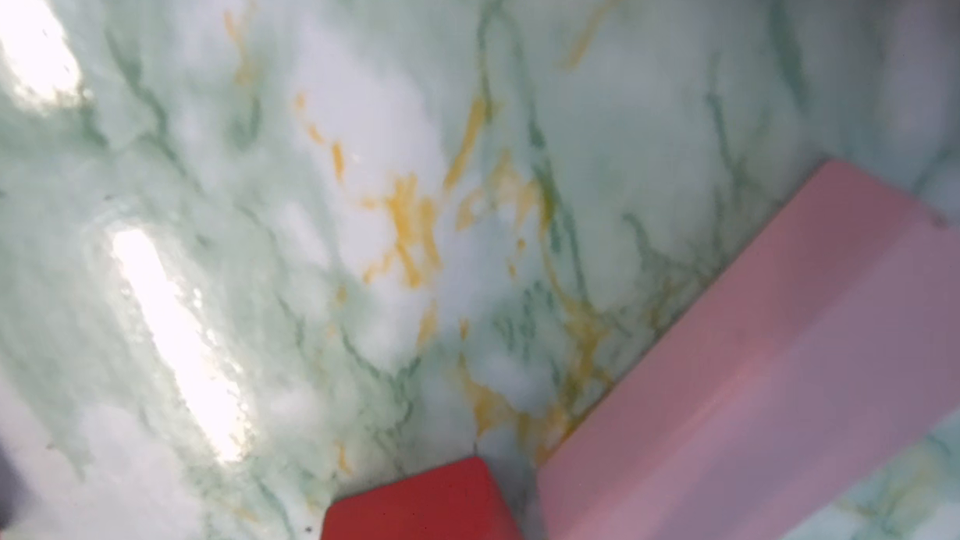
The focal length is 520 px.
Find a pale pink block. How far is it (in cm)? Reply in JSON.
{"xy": [863, 319], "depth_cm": 5.7}
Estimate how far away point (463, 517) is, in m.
0.080
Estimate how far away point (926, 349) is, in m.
0.060
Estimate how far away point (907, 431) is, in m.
0.067
